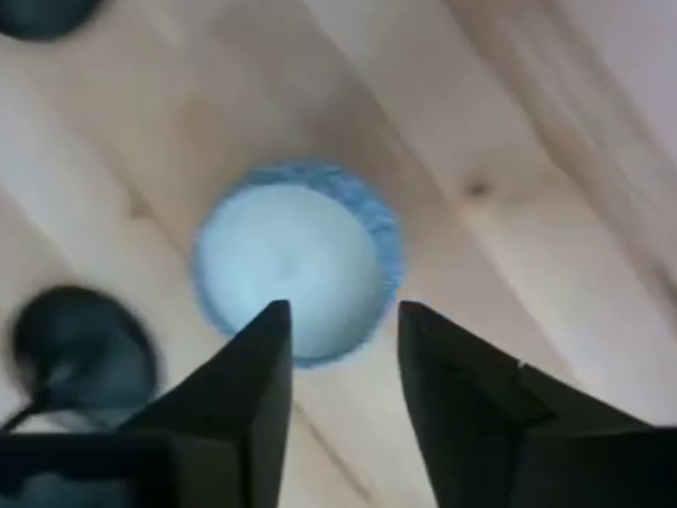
<question>For this image, is the camera closer to the point at (435, 143) or not, when compared with the point at (25, 336)?</question>
<answer>Yes.</answer>
<question>Need depth of the point at (379, 116) from the camera. Reply in plain English.</question>
<answer>From the lens, the point at (379, 116) is about 160 mm away.</answer>
<question>When you look at this picture and think about how far things are from the camera, which would you say is nearer, the point at (546, 354) or the point at (646, 150)? Reply in plain English.</question>
<answer>In this photo, of the point at (546, 354) and the point at (646, 150), the one closer to the camera is the point at (646, 150).</answer>
<question>what is distance of the point at (182, 78) to the camera
Reply in plain English.</question>
<answer>Looking through the camera, the point at (182, 78) is about 165 mm away.</answer>
